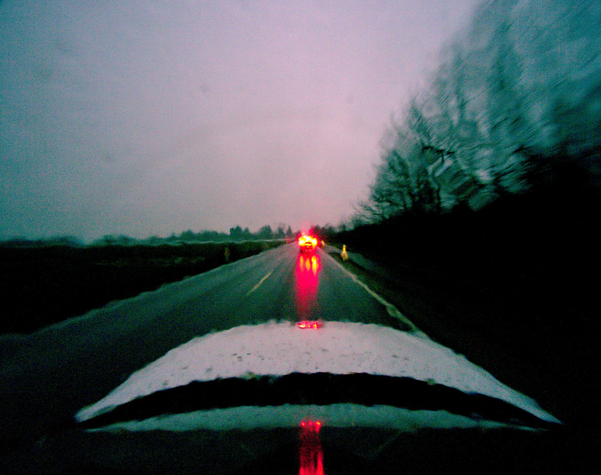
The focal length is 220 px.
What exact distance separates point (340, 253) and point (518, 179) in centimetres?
1042

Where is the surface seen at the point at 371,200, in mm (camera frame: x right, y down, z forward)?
(6855, -3568, 23115)

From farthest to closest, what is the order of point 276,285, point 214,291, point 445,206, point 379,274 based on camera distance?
point 445,206 → point 379,274 → point 276,285 → point 214,291

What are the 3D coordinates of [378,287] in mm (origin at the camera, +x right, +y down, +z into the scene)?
(2370, 1618, 7218)

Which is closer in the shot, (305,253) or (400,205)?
(400,205)

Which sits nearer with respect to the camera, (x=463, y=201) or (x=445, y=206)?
(x=463, y=201)

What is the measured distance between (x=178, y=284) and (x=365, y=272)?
7.78m

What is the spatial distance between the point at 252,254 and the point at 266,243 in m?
11.8

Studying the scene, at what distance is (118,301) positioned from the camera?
6524mm

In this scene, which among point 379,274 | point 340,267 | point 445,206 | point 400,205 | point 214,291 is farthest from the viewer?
point 400,205

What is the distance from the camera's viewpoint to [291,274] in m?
9.46

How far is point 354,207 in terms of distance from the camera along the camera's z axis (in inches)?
1236

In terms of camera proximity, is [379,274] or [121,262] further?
[121,262]

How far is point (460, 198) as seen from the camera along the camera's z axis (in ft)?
41.2

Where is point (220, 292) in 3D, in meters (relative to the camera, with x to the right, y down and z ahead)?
(-2.44, 1.61, 6.50)

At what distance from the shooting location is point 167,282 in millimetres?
9354

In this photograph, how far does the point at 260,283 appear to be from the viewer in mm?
7539

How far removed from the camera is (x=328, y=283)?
7.42 metres

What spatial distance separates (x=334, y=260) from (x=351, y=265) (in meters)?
1.76

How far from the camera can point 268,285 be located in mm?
7572

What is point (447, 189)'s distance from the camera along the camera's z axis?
13792 millimetres

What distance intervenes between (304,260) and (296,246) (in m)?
1.61

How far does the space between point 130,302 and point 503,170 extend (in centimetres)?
1394
